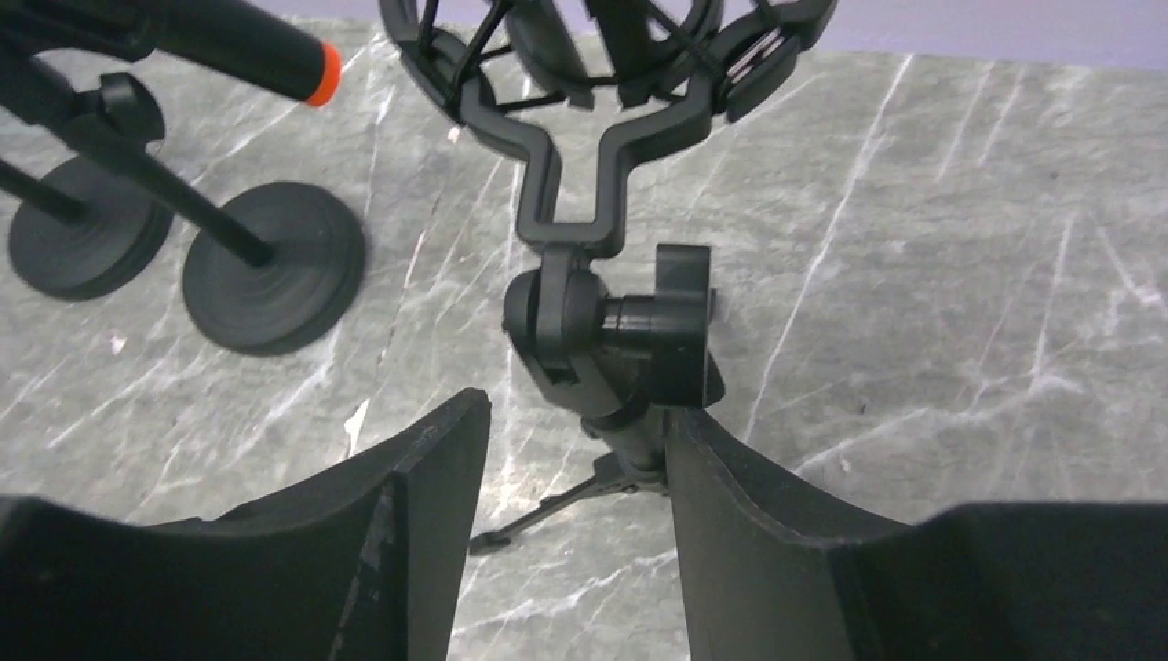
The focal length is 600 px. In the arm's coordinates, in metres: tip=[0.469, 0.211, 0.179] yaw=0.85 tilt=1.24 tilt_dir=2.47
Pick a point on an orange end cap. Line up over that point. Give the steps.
Orange end cap: pixel (329, 81)
Spot straight below the gripper: (571, 402)
Gap right in the image ≈ -0.135 m
Gap up in the image ≈ 0.180 m
Image right, in the arm's axes = (cos(yaw), sin(yaw)) = (cos(0.85), sin(0.85)) = (0.660, 0.751)
Image up, in the arm's axes = (-sin(yaw), cos(yaw)) = (-0.751, 0.660)
Move = gap right * image right + gap up * image up = -0.135 * (0.660, 0.751) + 0.180 * (-0.751, 0.660) = (-0.224, 0.017) m
Goal = tip + move = (0.469, 0.211) + (-0.224, 0.017) = (0.245, 0.228) m
Length of the move = sqrt((-0.224)^2 + 0.017^2) = 0.225 m
Lined up already (within 0.02 m)? 0.225 >= 0.02, so no
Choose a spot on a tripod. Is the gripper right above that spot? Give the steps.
Tripod: pixel (663, 379)
Spot straight below the gripper: (571, 402)
Gap right in the image ≈ 0.023 m
Gap up in the image ≈ 0.001 m
Image right, in the arm's axes = (cos(yaw), sin(yaw)) = (cos(0.85), sin(0.85)) = (0.660, 0.751)
Image up, in the arm's axes = (-sin(yaw), cos(yaw)) = (-0.751, 0.660)
Move = gap right * image right + gap up * image up = 0.023 * (0.660, 0.751) + 0.001 * (-0.751, 0.660) = (0.014, 0.018) m
Goal = tip + move = (0.469, 0.211) + (0.014, 0.018) = (0.483, 0.229) m
Length of the move = sqrt(0.014^2 + 0.018^2) = 0.023 m
Lined up (within 0.02 m)? 0.023 >= 0.02, so no
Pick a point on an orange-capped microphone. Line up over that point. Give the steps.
Orange-capped microphone: pixel (221, 33)
Spot straight below the gripper: (571, 402)
Gap right in the image ≈ -0.153 m
Gap up in the image ≈ 0.165 m
Image right, in the arm's axes = (cos(yaw), sin(yaw)) = (cos(0.85), sin(0.85)) = (0.660, 0.751)
Image up, in the arm's axes = (-sin(yaw), cos(yaw)) = (-0.751, 0.660)
Move = gap right * image right + gap up * image up = -0.153 * (0.660, 0.751) + 0.165 * (-0.751, 0.660) = (-0.225, -0.006) m
Goal = tip + move = (0.469, 0.211) + (-0.225, -0.006) = (0.244, 0.205) m
Length of the move = sqrt((-0.225)^2 + (-0.006)^2) = 0.225 m
Lined up already (within 0.02 m)? 0.225 >= 0.02, so no
